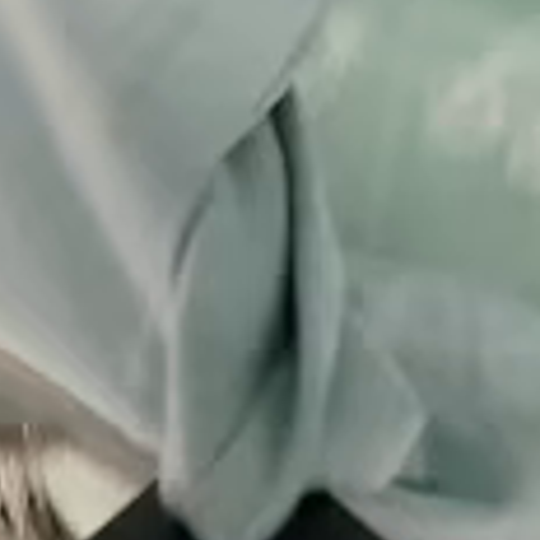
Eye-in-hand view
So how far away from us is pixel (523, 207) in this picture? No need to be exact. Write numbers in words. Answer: Thirty centimetres
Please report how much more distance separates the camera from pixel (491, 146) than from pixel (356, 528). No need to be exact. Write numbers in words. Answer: Fourteen centimetres
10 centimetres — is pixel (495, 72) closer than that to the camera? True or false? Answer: False
